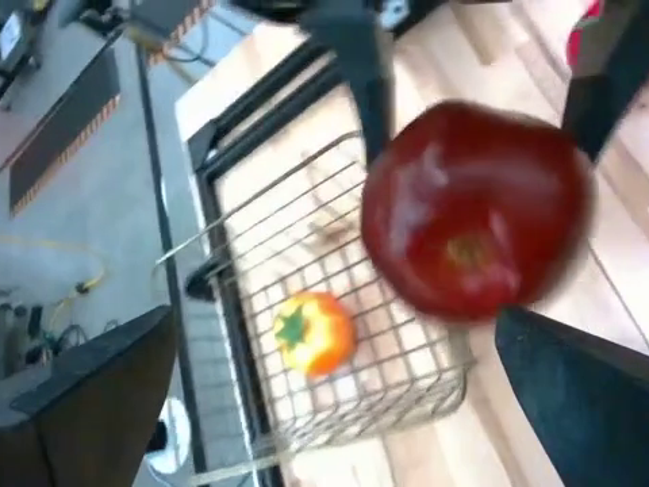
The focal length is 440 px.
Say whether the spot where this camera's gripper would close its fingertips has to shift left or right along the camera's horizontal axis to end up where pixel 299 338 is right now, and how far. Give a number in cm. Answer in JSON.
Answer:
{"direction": "left", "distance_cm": 2.8}

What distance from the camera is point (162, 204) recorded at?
83.41 inches

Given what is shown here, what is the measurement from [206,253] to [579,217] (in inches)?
19.59

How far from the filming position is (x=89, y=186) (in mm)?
2573

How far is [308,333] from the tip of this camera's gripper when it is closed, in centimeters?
30.3

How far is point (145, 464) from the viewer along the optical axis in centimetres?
177.9

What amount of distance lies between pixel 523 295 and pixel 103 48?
332.3 cm

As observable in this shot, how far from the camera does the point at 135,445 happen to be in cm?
8.2

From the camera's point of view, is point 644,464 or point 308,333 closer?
point 644,464

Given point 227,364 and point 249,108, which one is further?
point 249,108

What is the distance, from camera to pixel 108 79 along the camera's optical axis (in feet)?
8.78

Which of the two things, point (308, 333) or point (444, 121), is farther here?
point (308, 333)

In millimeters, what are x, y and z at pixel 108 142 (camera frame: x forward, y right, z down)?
(2534, -1286, -600)

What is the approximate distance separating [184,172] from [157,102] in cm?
53.7

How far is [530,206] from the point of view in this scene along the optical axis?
0.409ft

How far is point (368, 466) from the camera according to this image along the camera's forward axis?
41.6 centimetres

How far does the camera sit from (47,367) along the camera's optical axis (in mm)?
70

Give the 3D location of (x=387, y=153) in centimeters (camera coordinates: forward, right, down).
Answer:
(14.5, 2.0, -2.9)

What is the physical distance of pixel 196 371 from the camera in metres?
0.56

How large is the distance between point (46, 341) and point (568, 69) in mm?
2934

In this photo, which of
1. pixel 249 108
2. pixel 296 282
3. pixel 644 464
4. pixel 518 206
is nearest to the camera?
pixel 644 464

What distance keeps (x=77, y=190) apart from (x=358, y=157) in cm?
269.4

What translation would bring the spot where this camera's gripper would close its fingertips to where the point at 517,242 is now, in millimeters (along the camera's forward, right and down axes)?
(16, 50, -20)

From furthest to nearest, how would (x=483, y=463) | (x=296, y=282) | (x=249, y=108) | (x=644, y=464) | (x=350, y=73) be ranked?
(x=249, y=108) > (x=296, y=282) > (x=483, y=463) > (x=350, y=73) > (x=644, y=464)

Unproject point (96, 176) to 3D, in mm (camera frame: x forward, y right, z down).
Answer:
(2539, -1363, -400)

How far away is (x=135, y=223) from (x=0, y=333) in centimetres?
137.1

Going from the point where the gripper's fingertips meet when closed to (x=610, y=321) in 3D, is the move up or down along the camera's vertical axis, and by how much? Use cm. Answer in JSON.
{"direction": "down", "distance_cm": 3.8}
